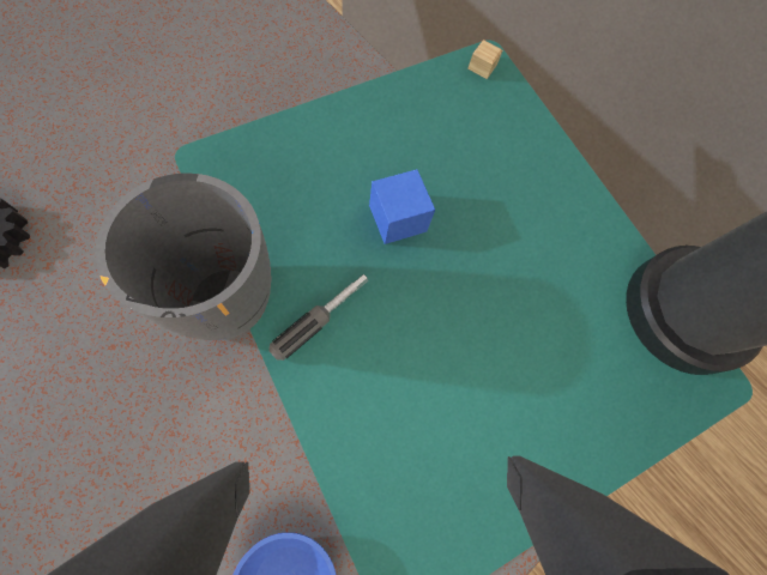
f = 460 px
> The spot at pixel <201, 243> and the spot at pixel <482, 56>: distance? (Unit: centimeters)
26.4cm.
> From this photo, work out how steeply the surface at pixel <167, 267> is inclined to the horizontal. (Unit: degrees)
81°.
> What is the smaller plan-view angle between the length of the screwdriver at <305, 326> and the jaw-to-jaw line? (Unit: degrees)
42°.
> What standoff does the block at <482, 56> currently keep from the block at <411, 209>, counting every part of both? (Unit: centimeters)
13.1cm.
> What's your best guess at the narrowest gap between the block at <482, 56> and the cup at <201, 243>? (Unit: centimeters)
24.1cm.
